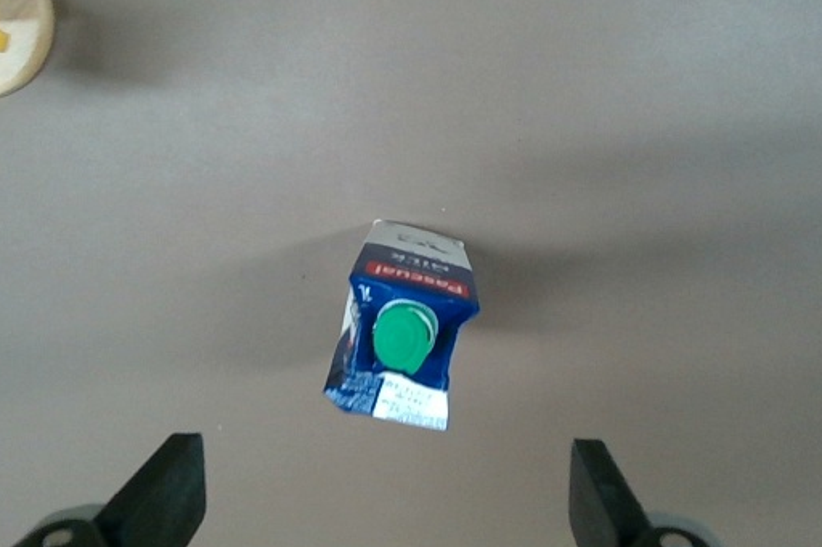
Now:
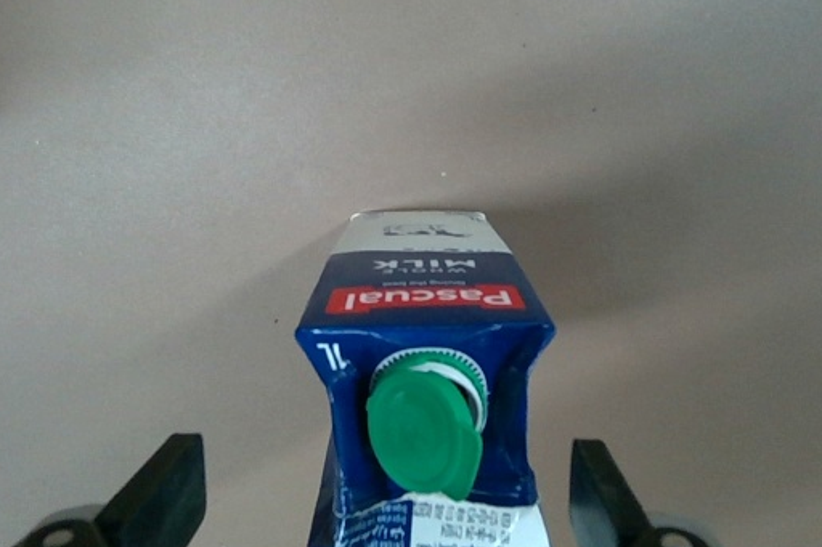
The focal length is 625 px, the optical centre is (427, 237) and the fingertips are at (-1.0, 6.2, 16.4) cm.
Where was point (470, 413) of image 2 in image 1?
[427, 339]
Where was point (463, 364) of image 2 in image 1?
[429, 315]
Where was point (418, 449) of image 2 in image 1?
[396, 349]
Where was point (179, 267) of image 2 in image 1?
[249, 222]
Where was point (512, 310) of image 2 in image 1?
[461, 296]
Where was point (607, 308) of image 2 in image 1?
[530, 327]
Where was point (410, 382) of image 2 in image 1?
[401, 316]
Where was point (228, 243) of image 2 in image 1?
[287, 215]
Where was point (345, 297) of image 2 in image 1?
[376, 266]
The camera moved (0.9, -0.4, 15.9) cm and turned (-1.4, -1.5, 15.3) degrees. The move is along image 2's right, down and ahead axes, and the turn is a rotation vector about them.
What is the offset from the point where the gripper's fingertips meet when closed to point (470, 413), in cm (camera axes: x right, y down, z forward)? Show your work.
Match in image 1: (427, 339)
Lens distortion: small
Corrected for the turn = (427, 339) rotated by (1.4, 1.5, -15.3) degrees = (468, 318)
Shift in y = 318 - 413 = -95 px
Pixels from centre = 318 - 237 = 81 px
Depth = (focal length · move down - pixels from centre · move ahead) / shift = (625 · (-0.4) - 81 · 15.9) / (-95) = (-250 - 1287.9) / (-95) = -1537.9 / (-95) = 16.2 cm
Right of the camera = (x - centre x) · depth / focal length = (470 - 427) · 16.2 / 625 = 1.1 cm
Down from the camera = (y - centre y) · depth / focal length = (413 - 237) · 16.2 / 625 = 4.6 cm
From the fingertips = (right, down, depth) - fingertips = (1.1, 4.6, 16.2) - (-1.0, 6.2, 16.4) = (2.1, -1.6, -0.2) cm
Between the fingers? maybe
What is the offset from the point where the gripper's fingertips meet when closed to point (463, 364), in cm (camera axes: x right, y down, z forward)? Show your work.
Match in image 1: (429, 315)
Lens distortion: small
Corrected for the turn = (429, 315) rotated by (1.4, 1.5, -15.3) degrees = (464, 294)
Shift in y = 294 - 364 = -70 px
Pixels from centre = 294 - 237 = 57 px
Depth = (focal length · move down - pixels from centre · move ahead) / shift = (625 · (-0.4) - 57 · 15.9) / (-70) = (-250 - 906.3) / (-70) = -1156.3 / (-70) = 16.5 cm
Right of the camera = (x - centre x) · depth / focal length = (463 - 427) · 16.5 / 625 = 1.0 cm
Down from the camera = (y - centre y) · depth / focal length = (364 - 237) · 16.5 / 625 = 3.4 cm
From the fingertips = (right, down, depth) - fingertips = (1.0, 3.4, 16.5) - (-1.0, 6.2, 16.4) = (2.0, -2.8, 0.1) cm
Between the fingers? no
